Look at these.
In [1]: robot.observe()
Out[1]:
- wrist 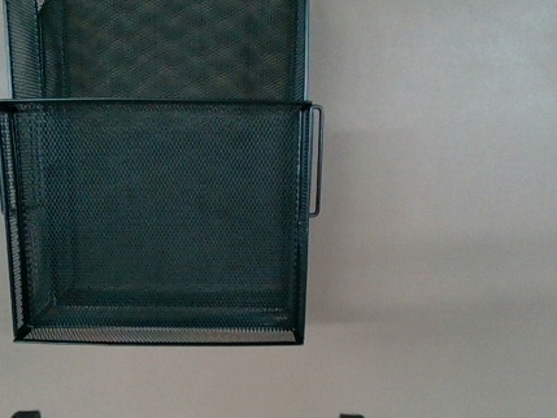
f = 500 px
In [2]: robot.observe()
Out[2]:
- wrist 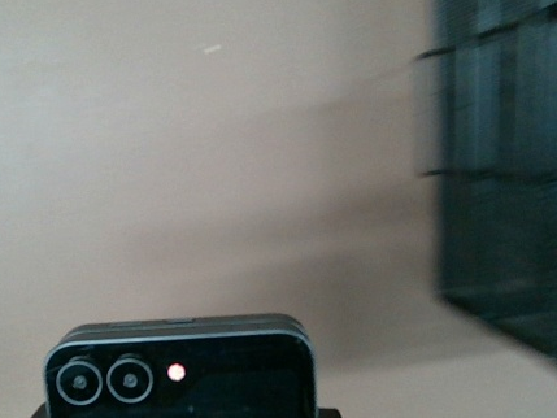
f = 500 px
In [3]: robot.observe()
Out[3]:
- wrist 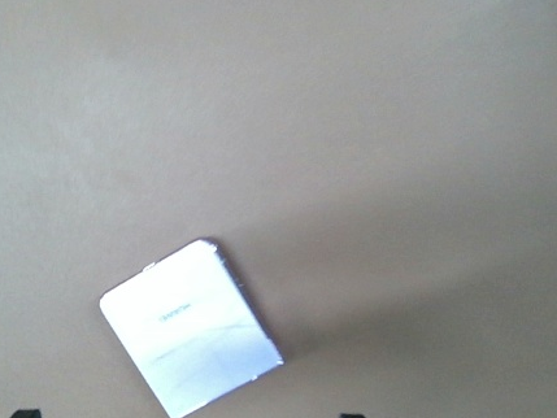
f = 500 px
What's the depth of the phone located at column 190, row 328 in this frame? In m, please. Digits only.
0.276
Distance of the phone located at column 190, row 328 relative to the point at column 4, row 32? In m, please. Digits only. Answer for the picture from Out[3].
0.197
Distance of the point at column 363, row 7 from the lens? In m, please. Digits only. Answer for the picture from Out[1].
0.541
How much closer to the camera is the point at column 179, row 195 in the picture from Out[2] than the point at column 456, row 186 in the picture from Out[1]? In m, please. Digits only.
0.206
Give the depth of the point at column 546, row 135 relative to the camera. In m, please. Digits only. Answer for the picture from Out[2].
0.288
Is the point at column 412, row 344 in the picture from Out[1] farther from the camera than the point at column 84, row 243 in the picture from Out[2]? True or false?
True
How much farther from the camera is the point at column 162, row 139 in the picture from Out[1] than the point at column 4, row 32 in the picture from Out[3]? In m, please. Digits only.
0.243
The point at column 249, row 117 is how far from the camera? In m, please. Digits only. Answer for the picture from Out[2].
0.373
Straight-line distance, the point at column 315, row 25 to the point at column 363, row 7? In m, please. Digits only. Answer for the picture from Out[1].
0.051
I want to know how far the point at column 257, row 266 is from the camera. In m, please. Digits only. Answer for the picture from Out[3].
0.292
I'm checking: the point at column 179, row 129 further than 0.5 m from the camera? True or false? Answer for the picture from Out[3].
False
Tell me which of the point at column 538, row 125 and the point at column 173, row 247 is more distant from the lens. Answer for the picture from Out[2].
point at column 173, row 247
